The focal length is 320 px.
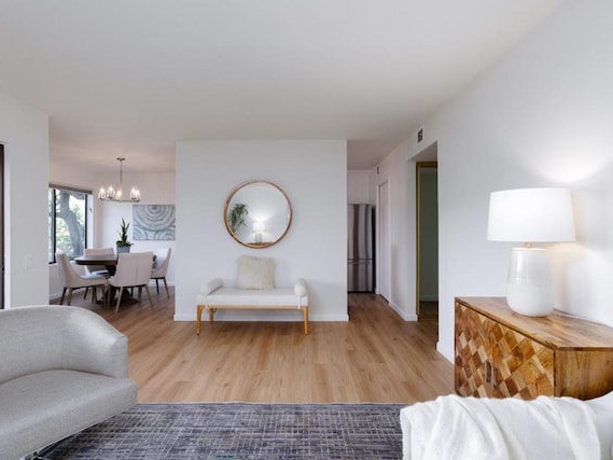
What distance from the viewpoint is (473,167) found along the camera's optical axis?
2659 millimetres

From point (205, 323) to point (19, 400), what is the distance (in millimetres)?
2814

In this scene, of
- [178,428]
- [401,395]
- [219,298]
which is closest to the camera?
[178,428]

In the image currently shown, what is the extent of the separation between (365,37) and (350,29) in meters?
0.13

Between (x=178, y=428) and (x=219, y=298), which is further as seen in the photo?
(x=219, y=298)

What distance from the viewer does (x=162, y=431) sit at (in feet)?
6.43

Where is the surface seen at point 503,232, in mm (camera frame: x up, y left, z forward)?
(-11, -1024, 1662)

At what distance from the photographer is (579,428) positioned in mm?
1014

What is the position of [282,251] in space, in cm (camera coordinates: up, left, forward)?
(-30, 33, 442)

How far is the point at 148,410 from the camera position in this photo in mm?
2170

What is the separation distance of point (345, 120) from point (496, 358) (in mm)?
2762

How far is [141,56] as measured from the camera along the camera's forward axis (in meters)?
2.26

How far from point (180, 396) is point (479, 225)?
266 cm

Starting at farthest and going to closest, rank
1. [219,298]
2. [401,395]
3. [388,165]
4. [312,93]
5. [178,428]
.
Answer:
[388,165] → [219,298] → [312,93] → [401,395] → [178,428]

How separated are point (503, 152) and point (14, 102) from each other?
14.2 ft

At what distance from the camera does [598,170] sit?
1533 millimetres

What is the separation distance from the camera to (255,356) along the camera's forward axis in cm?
315

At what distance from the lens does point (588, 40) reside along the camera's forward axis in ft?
5.17

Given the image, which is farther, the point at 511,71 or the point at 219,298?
the point at 219,298

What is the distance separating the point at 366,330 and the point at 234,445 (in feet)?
8.13

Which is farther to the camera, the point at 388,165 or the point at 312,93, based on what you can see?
the point at 388,165

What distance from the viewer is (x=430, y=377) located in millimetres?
2704

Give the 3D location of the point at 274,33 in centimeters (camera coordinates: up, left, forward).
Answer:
(124, 21, 201)
